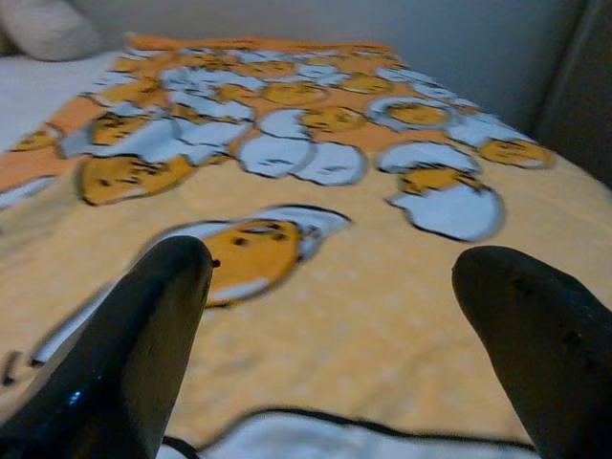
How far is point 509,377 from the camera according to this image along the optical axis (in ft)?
0.273

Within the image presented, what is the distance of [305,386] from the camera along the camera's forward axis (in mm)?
262

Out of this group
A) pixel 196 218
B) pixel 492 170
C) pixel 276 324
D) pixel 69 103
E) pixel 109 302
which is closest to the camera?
pixel 109 302

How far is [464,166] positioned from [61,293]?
1.548ft

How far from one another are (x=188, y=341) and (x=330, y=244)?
0.287 meters

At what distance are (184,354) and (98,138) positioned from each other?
23.33 inches

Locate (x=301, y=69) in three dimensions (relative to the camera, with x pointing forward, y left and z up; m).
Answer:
(0.939, 0.006, 0.378)

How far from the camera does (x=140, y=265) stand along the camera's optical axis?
8.5cm

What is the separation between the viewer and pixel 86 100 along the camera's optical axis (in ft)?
2.389

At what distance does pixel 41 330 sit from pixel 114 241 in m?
0.111

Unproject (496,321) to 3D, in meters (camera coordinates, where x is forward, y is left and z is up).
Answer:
(0.087, -0.044, -0.022)

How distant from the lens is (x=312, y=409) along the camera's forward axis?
251mm

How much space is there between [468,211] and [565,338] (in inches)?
15.06

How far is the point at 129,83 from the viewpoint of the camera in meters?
0.809

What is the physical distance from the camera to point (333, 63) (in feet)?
3.224

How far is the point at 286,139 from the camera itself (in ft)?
1.938

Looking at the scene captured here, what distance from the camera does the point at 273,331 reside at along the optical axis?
0.293 meters

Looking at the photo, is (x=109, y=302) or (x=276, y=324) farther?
(x=276, y=324)

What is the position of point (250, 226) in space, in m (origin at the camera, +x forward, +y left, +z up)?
(0.394, 0.055, -0.001)

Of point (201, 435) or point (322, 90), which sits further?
point (322, 90)

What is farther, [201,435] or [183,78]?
[183,78]

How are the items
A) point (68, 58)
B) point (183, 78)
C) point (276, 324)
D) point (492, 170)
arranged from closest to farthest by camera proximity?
point (276, 324) → point (492, 170) → point (183, 78) → point (68, 58)

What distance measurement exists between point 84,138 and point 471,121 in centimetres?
62.1
